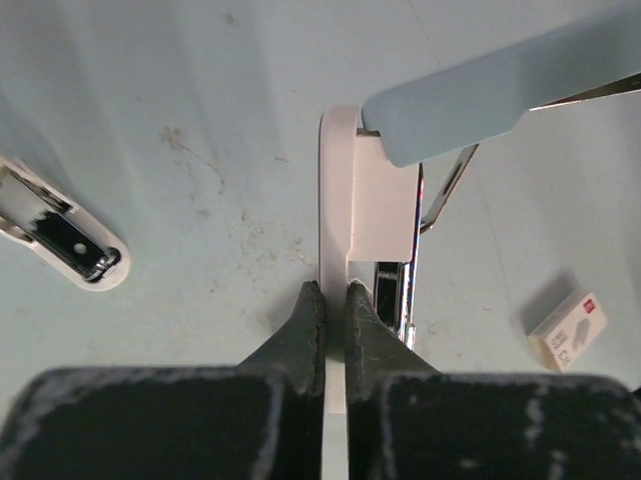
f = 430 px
### Quick check: how far is the point at (622, 358) from the point at (544, 165), in inches? Round it. Return JSON.
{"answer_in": 7}

### camera to the point at (103, 255) distance pls
[inches] Round it. Return JSON.
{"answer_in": 8}

### Does the point at (247, 348) sit beyond the 13 inches mark from the camera? Return JSON.
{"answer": false}

### How far into the scene is the point at (328, 169), counting from the camera, in inches? Round it. Return JSON.
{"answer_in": 5}

